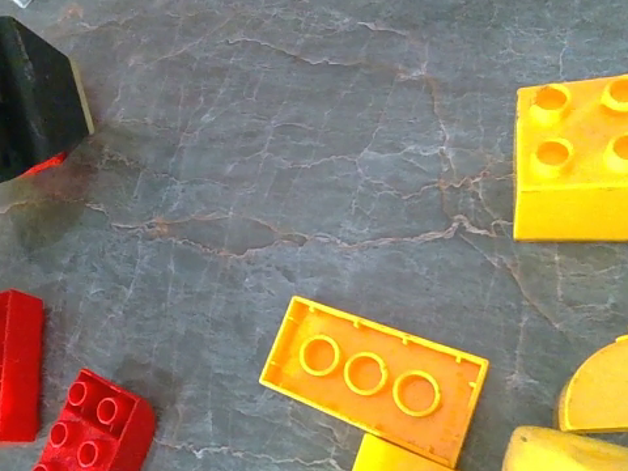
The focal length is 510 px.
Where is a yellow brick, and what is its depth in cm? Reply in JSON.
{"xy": [588, 134], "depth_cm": 12.8}
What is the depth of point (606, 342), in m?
0.145
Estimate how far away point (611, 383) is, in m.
0.115
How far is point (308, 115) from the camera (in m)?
0.215
